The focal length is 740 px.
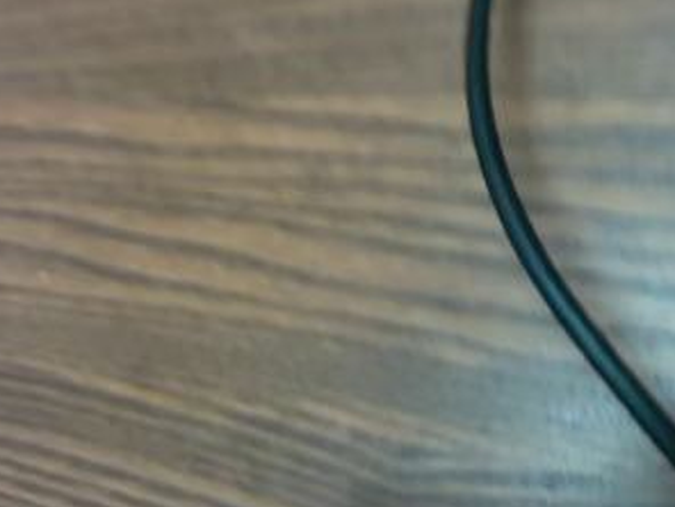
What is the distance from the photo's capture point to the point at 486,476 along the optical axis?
0.137m

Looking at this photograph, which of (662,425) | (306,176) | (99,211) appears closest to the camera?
(662,425)

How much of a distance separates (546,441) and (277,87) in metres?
0.102

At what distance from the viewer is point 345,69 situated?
0.173 meters

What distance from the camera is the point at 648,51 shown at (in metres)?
0.139

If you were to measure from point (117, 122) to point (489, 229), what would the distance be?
0.344 ft

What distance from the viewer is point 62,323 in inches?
7.73

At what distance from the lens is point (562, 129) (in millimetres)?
145

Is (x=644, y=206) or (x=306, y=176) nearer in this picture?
(x=644, y=206)

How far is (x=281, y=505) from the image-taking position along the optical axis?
0.157m

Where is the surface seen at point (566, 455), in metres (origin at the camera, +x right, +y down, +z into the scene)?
(0.043, 0.037, 0.131)

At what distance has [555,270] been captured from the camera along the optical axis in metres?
0.137

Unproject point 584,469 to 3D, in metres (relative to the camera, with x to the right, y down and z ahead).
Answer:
(0.045, 0.040, 0.128)

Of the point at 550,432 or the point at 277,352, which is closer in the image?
the point at 550,432

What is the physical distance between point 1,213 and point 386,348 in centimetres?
12.0

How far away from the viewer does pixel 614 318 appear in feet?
0.432

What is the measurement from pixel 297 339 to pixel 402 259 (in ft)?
0.096

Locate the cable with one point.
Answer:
(589, 334)
